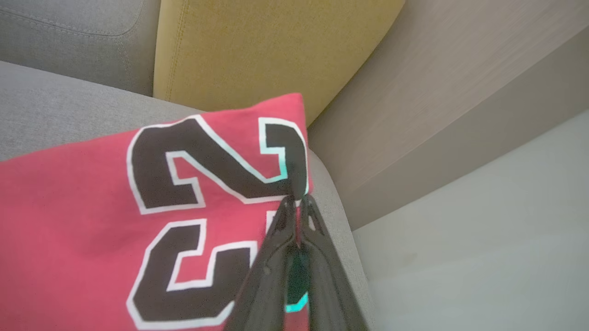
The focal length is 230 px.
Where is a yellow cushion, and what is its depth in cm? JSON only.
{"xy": [250, 51], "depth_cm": 32.1}
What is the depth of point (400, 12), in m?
0.35
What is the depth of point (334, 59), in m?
0.36
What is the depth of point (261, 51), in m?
0.32
